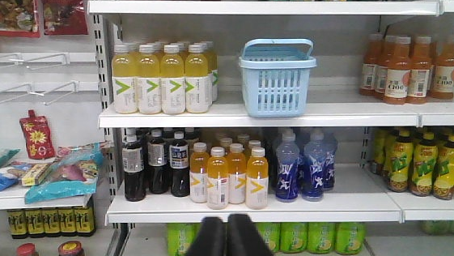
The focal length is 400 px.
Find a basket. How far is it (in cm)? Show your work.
Pixel: (274, 70)
Edges: (242, 78), (308, 78)
Apparent size = 308 - 242 = 66 px
Actual size ~ 17.2 cm
Depth = focal length * actual size / apparent size = 400 * 17.2 / 66 = 104.2 cm
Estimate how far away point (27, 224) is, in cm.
148.7
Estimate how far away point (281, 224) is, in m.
1.391
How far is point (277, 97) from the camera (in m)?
1.050
